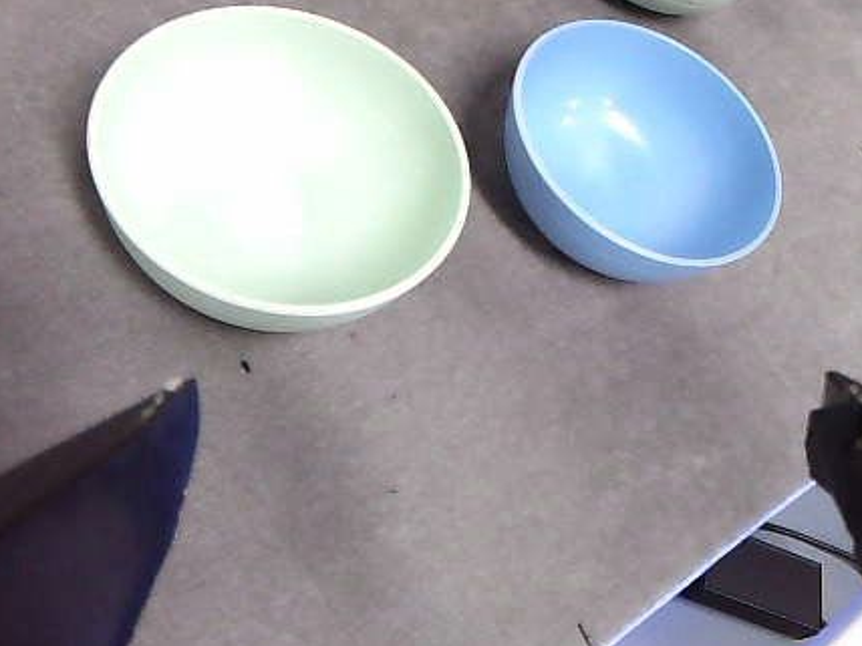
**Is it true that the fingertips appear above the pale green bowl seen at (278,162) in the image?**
no

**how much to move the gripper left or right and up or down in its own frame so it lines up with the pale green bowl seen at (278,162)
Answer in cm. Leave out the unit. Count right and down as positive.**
(-9.7, 3.8)

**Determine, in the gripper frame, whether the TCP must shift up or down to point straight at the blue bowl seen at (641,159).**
down

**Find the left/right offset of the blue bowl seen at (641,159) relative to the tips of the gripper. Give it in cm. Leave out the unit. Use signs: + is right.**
6.7

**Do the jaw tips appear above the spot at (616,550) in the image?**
yes

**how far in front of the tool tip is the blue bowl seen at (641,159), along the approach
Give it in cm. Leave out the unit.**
33.2

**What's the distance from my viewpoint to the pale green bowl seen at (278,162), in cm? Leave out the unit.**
38.3

